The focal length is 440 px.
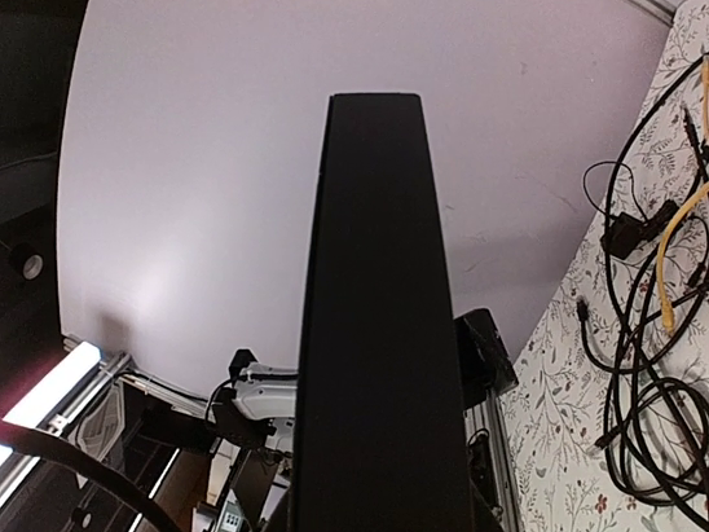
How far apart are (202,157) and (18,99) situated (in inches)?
94.74

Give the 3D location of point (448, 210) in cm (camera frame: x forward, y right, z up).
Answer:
(67.7, 14.7, 8.7)

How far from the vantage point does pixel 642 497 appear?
290mm

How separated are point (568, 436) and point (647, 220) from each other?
10.64 inches

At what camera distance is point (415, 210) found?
0.288 ft

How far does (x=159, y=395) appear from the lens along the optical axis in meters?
0.91

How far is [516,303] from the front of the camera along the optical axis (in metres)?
0.72

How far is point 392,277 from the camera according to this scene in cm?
7.8

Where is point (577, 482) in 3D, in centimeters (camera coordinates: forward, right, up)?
(40.2, 24.2, -23.9)

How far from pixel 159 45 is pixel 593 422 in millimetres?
821

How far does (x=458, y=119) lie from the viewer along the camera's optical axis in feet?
2.02

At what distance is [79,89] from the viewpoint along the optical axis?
0.66m

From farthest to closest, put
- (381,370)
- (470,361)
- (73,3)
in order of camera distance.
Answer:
(73,3)
(470,361)
(381,370)

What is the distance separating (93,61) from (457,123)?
2.106 feet

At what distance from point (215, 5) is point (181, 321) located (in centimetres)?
58.7

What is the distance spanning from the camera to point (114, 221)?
2.509 ft

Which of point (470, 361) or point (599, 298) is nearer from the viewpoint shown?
point (470, 361)

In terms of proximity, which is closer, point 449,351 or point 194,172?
point 449,351

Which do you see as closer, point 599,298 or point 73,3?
point 599,298

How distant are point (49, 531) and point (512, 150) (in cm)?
502.3

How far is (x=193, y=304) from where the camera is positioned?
2.673 feet

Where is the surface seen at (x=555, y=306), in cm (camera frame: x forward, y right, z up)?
(62.2, 30.5, -6.2)

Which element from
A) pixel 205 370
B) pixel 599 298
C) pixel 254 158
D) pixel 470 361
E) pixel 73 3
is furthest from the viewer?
pixel 73 3
